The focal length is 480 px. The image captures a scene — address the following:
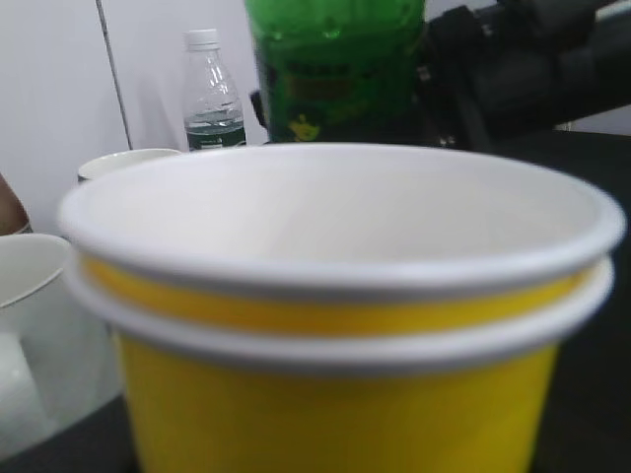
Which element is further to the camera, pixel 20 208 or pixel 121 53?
pixel 121 53

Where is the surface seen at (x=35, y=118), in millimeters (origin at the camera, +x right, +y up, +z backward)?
(-241, 88, -421)

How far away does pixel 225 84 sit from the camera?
1.523 ft

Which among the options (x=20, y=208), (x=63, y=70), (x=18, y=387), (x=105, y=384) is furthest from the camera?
(x=63, y=70)

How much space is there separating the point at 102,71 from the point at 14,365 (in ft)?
1.202

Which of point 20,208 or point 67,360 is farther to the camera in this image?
point 20,208

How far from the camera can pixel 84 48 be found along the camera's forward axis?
44.7cm

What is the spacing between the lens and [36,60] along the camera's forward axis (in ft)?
1.357

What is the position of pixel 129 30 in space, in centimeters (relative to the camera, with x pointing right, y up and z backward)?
(-18.2, 18.7, -48.0)

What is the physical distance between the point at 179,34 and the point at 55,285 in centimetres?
40.9

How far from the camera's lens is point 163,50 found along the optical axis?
1.701 ft

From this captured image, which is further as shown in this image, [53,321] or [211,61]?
[211,61]

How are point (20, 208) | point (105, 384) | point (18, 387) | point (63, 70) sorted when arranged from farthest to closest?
point (63, 70) → point (20, 208) → point (105, 384) → point (18, 387)

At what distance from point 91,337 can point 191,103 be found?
0.296 meters

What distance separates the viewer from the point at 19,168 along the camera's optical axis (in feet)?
1.374

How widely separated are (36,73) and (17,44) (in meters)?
0.026

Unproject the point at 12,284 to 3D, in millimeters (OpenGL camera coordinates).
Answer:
(-146, -31, -235)

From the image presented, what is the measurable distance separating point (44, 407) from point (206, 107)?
1.063 feet

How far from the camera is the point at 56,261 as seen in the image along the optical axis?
222mm

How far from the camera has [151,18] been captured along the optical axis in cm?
49.7

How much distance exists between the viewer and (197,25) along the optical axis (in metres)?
0.548

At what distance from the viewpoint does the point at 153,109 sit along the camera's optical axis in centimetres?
52.3

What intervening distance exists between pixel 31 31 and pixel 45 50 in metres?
0.019
